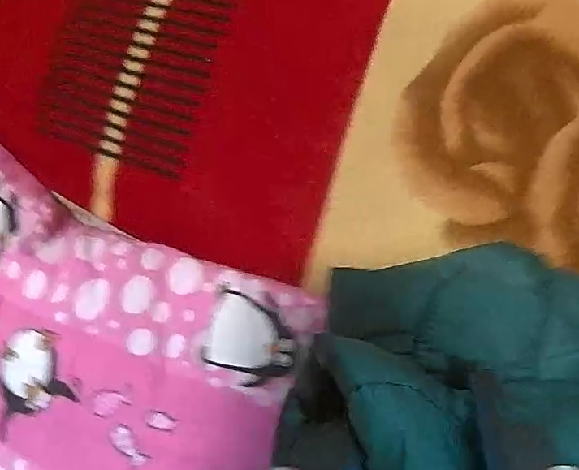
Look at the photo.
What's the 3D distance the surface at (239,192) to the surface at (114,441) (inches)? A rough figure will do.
6 in
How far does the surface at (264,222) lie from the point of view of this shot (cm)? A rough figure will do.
27 cm
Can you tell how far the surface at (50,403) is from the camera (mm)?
207 mm
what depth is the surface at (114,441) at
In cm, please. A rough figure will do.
20 cm
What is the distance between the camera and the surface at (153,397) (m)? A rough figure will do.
0.22 m
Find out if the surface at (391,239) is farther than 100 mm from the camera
yes
